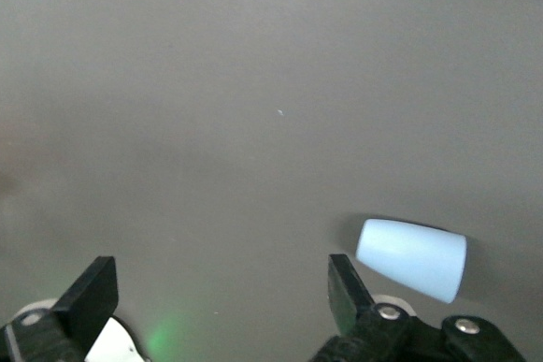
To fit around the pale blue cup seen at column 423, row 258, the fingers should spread 6.8 cm.
